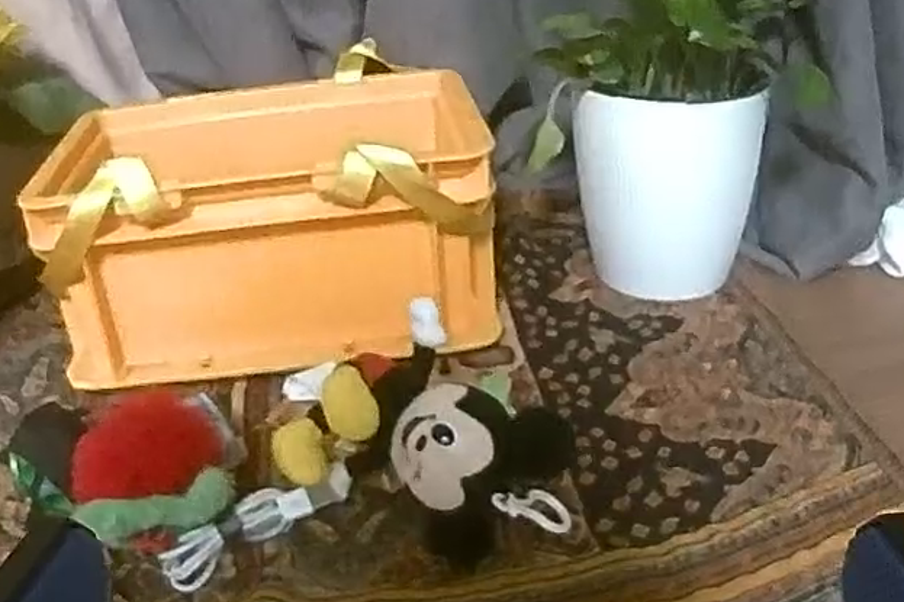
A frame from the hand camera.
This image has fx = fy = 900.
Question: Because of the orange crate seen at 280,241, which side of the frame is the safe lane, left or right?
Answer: Right

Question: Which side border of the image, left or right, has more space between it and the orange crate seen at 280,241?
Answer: Right

